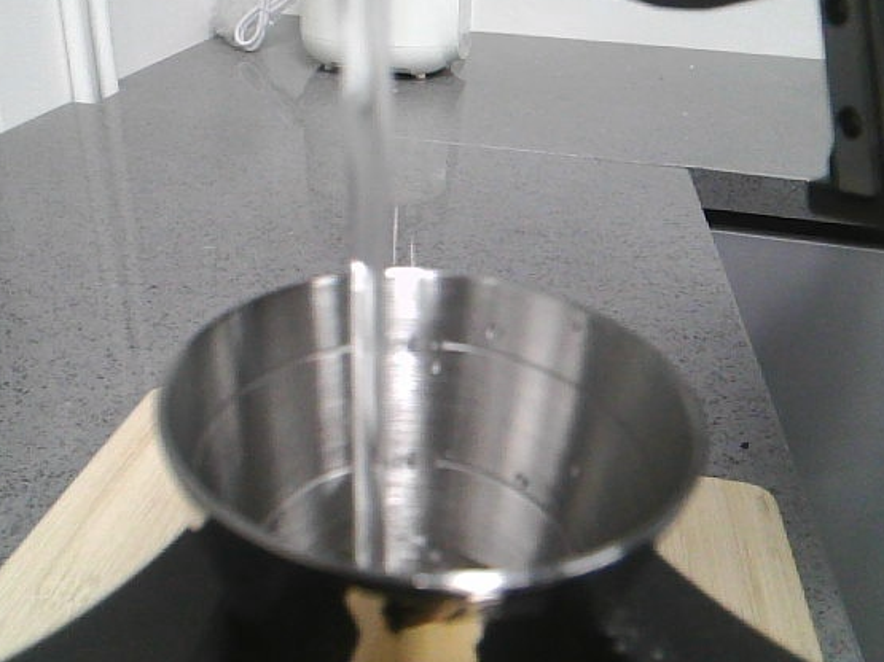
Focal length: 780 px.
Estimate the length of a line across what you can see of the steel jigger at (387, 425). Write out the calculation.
True size ≈ 6.6 cm
Edges: (161, 391), (700, 473)
Size in the image = sqrt((700 - 161)^2 + (473 - 391)^2) = 545 px
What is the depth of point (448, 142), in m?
0.777
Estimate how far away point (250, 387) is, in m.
0.125
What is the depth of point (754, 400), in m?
0.416
